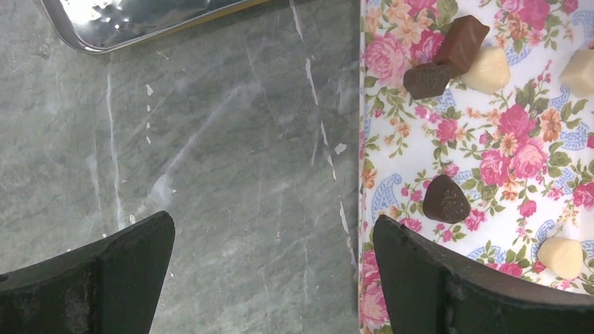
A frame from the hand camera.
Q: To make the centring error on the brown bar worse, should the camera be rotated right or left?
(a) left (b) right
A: a
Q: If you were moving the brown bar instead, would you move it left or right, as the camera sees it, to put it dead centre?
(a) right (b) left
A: b
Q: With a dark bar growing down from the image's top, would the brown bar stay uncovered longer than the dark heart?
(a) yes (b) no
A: b
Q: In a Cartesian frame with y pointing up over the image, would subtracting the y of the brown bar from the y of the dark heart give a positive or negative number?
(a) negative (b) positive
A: a
